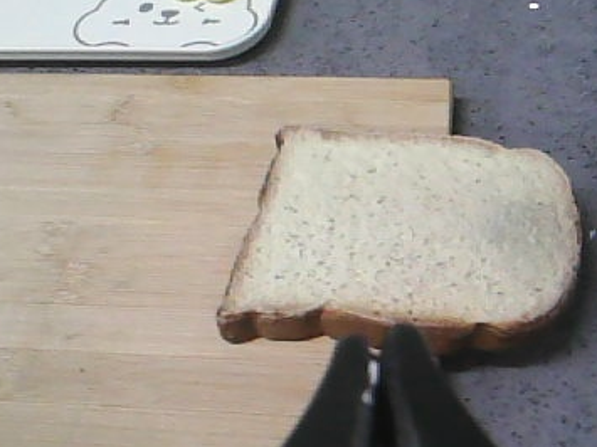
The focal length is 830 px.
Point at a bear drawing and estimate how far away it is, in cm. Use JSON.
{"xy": [138, 15], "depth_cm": 52.2}
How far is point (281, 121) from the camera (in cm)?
42.0
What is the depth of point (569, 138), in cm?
42.0
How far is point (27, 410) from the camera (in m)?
0.315
